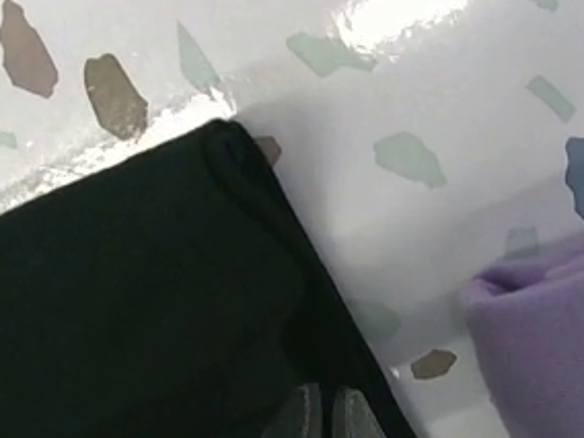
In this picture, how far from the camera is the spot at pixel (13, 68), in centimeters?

Approx. 18.6 cm

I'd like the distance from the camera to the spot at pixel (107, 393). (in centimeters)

Approx. 19.4 cm

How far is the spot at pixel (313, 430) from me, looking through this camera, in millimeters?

Approx. 117 mm

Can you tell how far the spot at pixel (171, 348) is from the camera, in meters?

Approx. 0.186 m

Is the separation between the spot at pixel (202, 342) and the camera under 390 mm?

Yes

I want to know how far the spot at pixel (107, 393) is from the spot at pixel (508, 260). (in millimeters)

Approx. 100 mm

